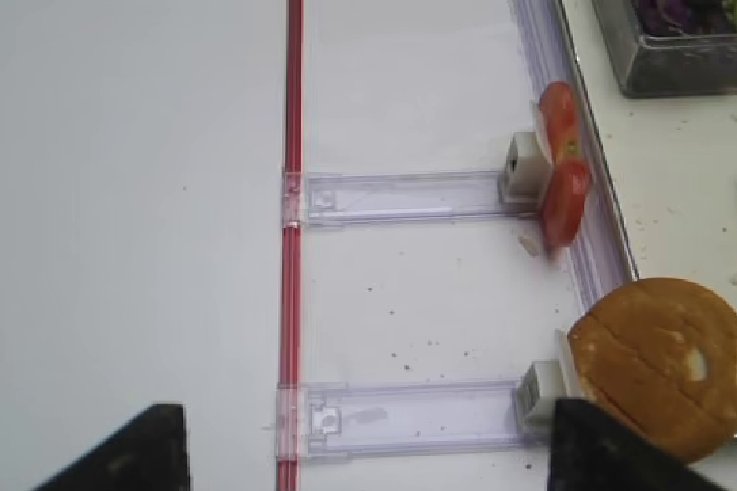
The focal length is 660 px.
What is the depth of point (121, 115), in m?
0.441
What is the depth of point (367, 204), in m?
0.403
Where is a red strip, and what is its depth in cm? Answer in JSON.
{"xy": [289, 326], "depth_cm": 36.4}
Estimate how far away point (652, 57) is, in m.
0.410
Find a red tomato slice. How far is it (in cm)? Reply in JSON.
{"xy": [561, 213], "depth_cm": 34.7}
